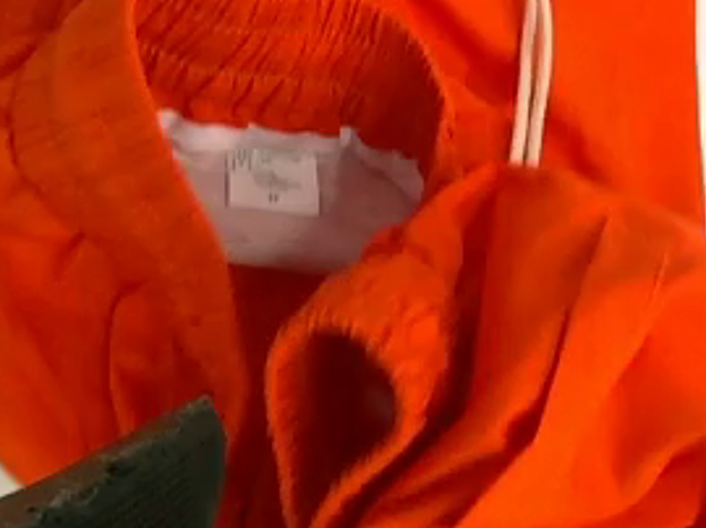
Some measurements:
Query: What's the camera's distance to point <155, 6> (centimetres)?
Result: Estimated at 29.1 centimetres.
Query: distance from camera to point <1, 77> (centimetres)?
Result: Maybe 30.1 centimetres.
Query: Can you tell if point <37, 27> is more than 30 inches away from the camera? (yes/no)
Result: no
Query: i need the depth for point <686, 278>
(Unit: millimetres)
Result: It's roughly 236 millimetres from the lens.
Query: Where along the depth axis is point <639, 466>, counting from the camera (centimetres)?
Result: Somewhere near 27.0 centimetres.
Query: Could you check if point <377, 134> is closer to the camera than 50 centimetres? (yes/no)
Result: yes
